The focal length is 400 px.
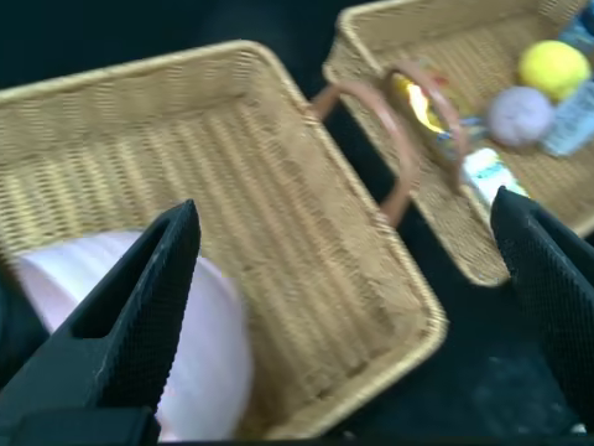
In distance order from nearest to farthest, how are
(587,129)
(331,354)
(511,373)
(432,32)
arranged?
(331,354) < (511,373) < (587,129) < (432,32)

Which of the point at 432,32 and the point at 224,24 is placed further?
the point at 432,32

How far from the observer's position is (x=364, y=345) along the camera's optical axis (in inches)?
12.86

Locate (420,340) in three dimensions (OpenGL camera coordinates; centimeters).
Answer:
(8.7, -8.3, -27.9)

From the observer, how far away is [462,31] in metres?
0.507

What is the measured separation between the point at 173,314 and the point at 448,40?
0.521 metres

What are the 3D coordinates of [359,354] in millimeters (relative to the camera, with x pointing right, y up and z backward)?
(51, -107, -322)

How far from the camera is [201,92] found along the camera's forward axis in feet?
1.222

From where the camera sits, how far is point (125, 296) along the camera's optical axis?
84 mm

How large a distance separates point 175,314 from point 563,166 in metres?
0.501

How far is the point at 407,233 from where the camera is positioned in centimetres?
38.3

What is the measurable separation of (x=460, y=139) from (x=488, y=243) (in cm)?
10.2

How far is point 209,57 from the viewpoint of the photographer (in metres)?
0.345

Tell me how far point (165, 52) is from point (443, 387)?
411mm

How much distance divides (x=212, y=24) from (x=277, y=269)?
0.943 feet

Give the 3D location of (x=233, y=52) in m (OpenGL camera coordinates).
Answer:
(-0.055, 0.149, -0.350)

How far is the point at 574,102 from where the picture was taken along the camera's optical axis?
398 mm

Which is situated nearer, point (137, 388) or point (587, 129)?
point (137, 388)

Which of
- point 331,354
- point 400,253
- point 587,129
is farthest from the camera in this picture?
point 587,129

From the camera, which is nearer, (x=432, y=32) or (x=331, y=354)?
(x=331, y=354)

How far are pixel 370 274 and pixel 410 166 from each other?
0.348ft

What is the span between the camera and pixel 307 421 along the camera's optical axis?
24.9cm

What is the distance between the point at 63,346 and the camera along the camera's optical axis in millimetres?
72
